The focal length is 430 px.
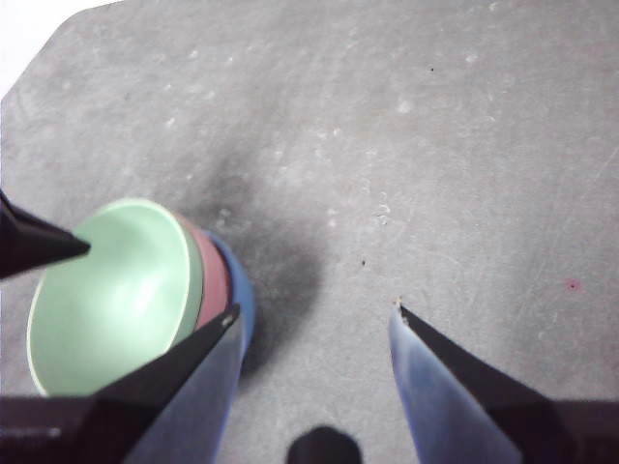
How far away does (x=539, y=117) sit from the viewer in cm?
40.2

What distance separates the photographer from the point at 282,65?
574mm

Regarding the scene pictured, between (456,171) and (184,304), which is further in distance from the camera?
(456,171)

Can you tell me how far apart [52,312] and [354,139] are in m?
0.32

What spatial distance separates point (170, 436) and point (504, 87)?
450 millimetres

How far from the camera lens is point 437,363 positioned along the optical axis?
93 millimetres

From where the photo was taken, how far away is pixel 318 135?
48.5 centimetres

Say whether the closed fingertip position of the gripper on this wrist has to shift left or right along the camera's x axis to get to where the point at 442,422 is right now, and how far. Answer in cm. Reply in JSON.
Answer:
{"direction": "right", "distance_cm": 2.6}

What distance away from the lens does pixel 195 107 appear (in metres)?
0.59

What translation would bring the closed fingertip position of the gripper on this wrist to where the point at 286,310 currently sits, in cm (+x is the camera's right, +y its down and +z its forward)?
(-2.7, 4.5, 25.1)

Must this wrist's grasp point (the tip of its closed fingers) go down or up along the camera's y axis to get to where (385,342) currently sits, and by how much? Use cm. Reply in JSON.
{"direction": "down", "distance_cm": 6.2}

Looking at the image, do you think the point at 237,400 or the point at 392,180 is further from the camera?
the point at 392,180

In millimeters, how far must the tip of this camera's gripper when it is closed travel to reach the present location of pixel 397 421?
218

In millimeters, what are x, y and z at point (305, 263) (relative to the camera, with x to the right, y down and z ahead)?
(-11, 30, 403)

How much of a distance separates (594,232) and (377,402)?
0.684ft

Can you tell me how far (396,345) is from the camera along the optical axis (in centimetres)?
12.0

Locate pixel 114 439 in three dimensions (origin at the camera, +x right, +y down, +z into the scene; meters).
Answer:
(-0.028, 0.029, 0.061)

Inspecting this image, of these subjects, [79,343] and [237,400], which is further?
[237,400]

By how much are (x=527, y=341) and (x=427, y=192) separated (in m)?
0.15

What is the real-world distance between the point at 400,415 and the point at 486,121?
27.9cm

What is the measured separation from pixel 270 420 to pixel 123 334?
13.5 centimetres

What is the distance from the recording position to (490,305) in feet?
1.08

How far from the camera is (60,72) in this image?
30.51 inches

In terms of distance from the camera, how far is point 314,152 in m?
0.47

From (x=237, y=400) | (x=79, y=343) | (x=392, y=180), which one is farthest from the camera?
(x=392, y=180)

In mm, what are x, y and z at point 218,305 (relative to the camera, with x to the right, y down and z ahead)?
(-67, 51, 295)

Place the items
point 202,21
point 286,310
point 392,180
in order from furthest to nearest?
point 202,21, point 392,180, point 286,310
